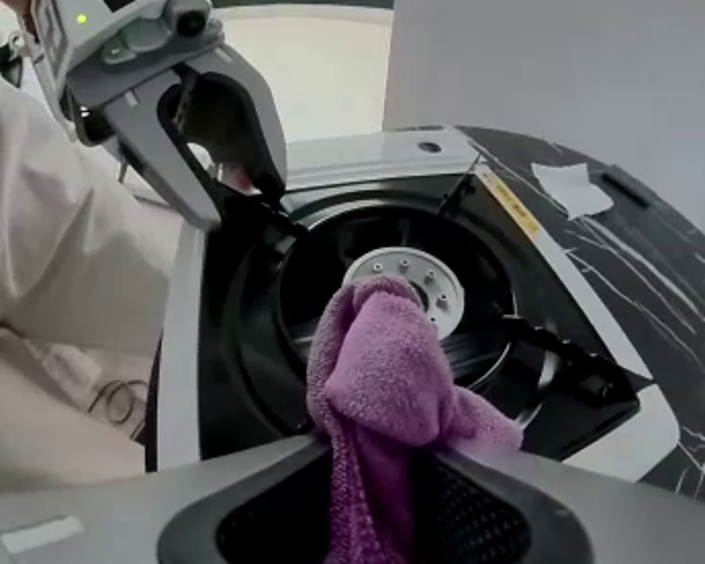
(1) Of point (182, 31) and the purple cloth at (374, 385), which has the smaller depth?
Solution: The purple cloth at (374, 385).
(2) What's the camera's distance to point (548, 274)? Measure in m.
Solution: Approx. 0.178 m.
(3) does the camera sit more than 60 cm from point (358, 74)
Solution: Yep.
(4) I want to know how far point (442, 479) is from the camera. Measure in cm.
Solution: Approx. 8.0 cm.
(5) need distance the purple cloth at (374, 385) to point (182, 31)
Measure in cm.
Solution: Approx. 21.4 cm.
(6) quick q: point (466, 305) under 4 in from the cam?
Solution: Nope.
